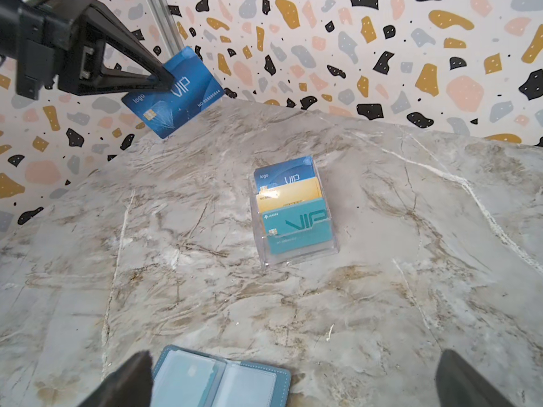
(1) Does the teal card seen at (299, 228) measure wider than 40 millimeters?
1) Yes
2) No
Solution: 1
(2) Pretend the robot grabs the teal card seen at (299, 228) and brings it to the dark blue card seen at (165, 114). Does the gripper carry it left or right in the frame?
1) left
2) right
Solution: 1
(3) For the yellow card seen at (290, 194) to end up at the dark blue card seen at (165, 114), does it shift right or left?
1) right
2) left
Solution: 2
